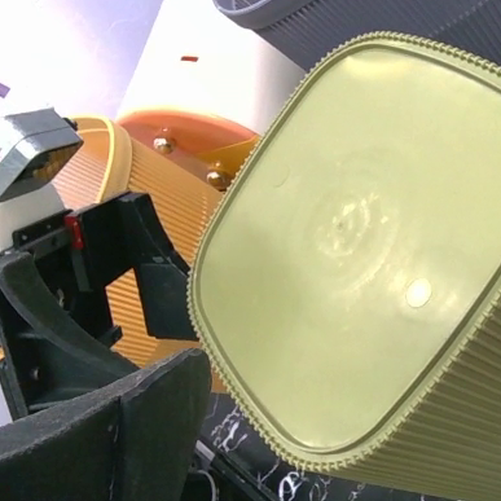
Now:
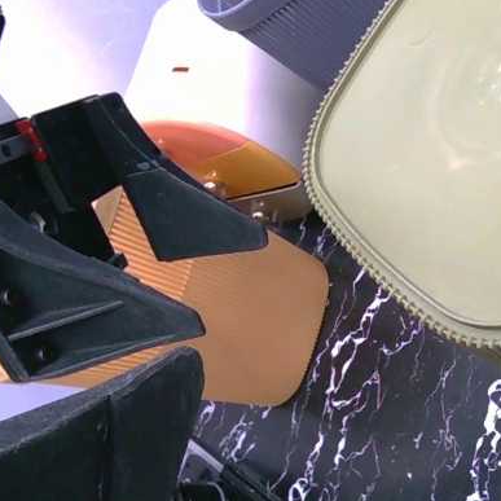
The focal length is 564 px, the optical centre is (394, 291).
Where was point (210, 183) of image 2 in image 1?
[214, 174]
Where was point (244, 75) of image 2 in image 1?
[253, 68]
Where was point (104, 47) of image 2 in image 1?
[109, 26]
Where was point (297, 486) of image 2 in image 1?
[288, 479]
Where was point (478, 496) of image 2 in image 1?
out of view
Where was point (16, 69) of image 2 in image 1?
[20, 46]
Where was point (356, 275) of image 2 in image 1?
hidden
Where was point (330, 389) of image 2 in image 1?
hidden
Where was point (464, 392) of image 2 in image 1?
hidden
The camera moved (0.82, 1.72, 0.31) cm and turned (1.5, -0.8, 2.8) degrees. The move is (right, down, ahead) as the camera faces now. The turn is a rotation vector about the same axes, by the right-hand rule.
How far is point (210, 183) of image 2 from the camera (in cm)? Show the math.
Match in image 1: (214, 174)
Lens distortion: small
With the camera's turn undone = (214, 174) rotated by (-1.5, 0.8, -2.8) degrees = (218, 198)
Parallax in y = 198 - 183 = 15 px
Pixels from centre = 198 - 291 = -93 px
Depth = (focal length * move down - pixels from centre * move ahead) / parallax = (564 * 1.72 - (-93) * 0.31) / 15 = (970.08 - (-28.83)) / 15 = 998.91 / 15 = 66.6 cm
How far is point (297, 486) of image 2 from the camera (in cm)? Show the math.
Match in image 1: (288, 479)
Lens distortion: small
With the camera's turn undone = (288, 479) rotated by (-1.5, 0.8, -2.8) degrees = (305, 500)
Parallax in y = 500 - 486 = 14 px
Pixels from centre = 500 - 291 = 209 px
Depth = (focal length * move down - pixels from centre * move ahead) / parallax = (564 * 1.72 - 209 * 0.31) / 14 = (970.08 - 64.79) / 14 = 905.29 / 14 = 64.7 cm
